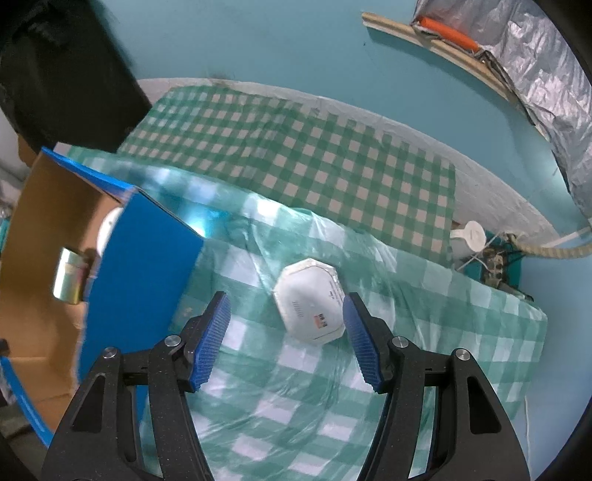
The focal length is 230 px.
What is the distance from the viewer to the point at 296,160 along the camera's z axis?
61.0 cm

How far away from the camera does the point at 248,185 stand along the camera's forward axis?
1.897 ft

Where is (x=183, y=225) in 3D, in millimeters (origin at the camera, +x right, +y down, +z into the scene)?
(-79, -11, 162)

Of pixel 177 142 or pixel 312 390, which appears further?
pixel 177 142

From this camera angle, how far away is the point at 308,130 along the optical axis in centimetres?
62.9

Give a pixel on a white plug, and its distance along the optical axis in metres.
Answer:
[469,233], 0.644 metres

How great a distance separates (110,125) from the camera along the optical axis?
29.81 inches

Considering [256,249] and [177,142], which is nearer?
[256,249]

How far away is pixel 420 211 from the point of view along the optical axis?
558 millimetres

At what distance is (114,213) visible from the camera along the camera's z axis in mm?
159

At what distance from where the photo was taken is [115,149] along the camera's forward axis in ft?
2.82

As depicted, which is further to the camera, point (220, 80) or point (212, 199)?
point (220, 80)

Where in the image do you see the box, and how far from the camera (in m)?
(141, 259), 0.123 m

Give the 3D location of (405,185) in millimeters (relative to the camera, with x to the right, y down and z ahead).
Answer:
(341, -155, 583)

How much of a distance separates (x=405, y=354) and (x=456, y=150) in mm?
753

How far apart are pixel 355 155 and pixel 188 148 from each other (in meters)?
0.53

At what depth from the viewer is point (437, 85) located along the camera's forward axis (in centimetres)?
38.1

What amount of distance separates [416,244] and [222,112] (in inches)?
29.25

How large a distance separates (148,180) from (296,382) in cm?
26.8
